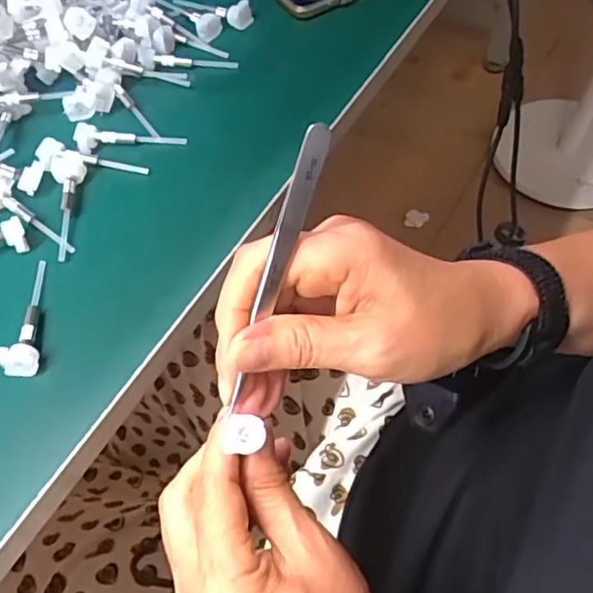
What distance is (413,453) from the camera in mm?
395

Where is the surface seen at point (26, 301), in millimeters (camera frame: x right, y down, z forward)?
(-142, 2, 315)

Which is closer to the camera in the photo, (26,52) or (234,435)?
(234,435)

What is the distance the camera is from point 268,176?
0.35 metres

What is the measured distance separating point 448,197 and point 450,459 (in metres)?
0.92

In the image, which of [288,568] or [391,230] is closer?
[288,568]

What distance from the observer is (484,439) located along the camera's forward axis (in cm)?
36.4

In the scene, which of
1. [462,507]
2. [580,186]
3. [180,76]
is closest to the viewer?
[462,507]

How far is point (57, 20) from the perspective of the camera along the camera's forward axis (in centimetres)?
38.2

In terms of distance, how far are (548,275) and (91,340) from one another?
225 mm

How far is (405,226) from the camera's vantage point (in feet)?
3.90

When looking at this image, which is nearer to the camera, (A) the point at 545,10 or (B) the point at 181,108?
(B) the point at 181,108

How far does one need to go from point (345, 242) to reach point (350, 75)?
18.9cm

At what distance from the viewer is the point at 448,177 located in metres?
1.21

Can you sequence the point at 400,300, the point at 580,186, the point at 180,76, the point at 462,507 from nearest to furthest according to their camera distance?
the point at 400,300
the point at 462,507
the point at 180,76
the point at 580,186

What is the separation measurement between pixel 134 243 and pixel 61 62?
0.15m

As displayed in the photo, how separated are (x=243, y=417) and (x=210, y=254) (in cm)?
9.8

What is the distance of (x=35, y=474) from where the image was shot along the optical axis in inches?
10.65

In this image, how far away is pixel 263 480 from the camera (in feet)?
0.88

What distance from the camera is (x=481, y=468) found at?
0.36 m

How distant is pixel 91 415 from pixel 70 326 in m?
0.05

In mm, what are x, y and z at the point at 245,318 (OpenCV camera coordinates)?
(-20, 8, 243)

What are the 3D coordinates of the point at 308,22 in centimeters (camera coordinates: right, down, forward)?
(0.9, -19.5, 41.9)
